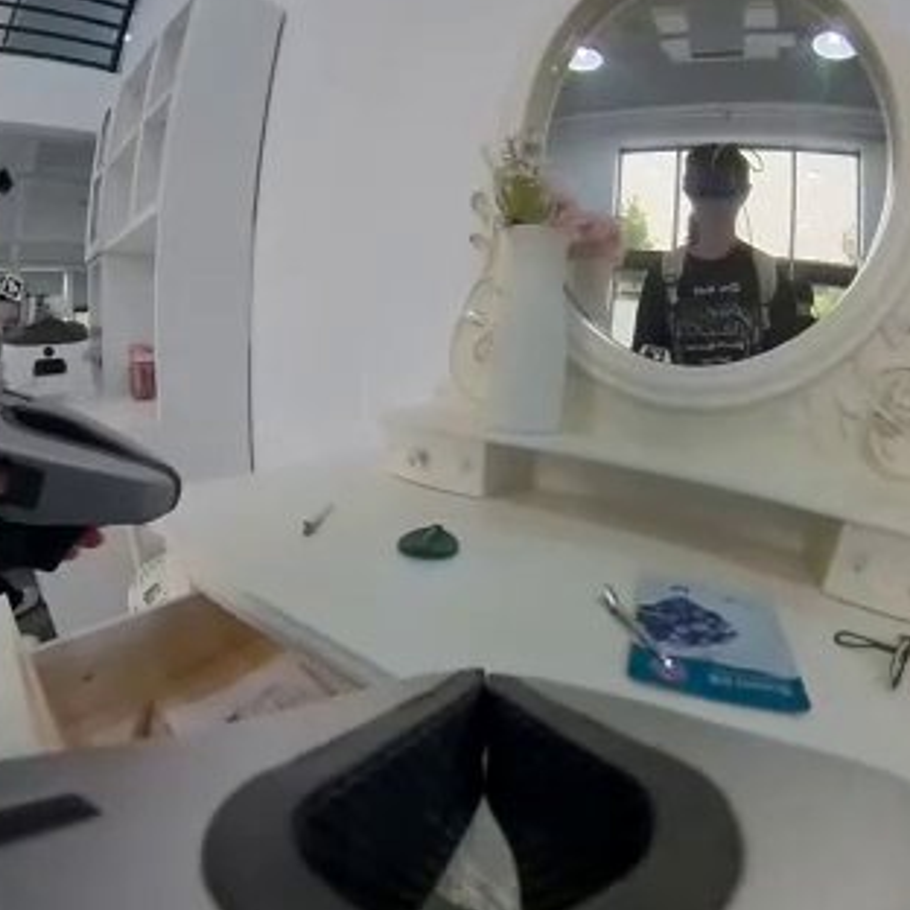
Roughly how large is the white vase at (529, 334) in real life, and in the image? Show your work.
Real span ≈ 23.0 cm
Edges: (523, 429), (538, 225)
Apparent span = √((538 - 523)² + (429 - 225)²) = 205 px
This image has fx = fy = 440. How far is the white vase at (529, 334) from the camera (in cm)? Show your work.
Depth = focal length × real span / apparent span = 440 × 23.0 / 205 = 49.4 cm
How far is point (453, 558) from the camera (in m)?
0.380
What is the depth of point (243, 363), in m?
1.016
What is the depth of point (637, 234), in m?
0.492
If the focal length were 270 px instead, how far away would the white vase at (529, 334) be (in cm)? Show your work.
Depth = focal length × real span / apparent span = 270 × 23.0 / 205 = 30.3 cm
